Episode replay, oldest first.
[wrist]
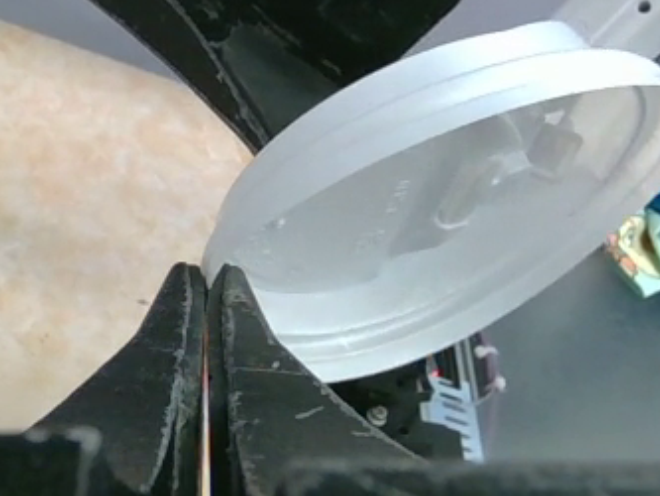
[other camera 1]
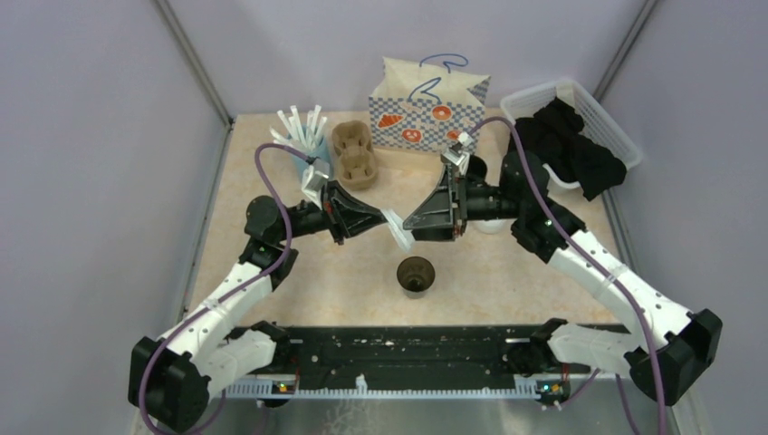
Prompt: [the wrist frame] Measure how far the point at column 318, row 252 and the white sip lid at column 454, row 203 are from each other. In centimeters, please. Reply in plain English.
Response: Straight line: 2.6 centimeters.

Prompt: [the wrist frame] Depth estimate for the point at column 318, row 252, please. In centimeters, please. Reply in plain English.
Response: Roughly 15.6 centimeters.

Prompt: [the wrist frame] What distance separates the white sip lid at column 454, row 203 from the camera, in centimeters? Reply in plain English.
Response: The camera is 15.9 centimeters from the white sip lid at column 454, row 203.

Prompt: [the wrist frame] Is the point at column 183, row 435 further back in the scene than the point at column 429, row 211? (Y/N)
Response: N

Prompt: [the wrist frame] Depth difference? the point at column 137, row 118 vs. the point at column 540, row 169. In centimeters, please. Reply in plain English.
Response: Looks like 56.5 centimeters.

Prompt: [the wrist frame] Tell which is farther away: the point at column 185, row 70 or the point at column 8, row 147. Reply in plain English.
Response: Probably the point at column 8, row 147.

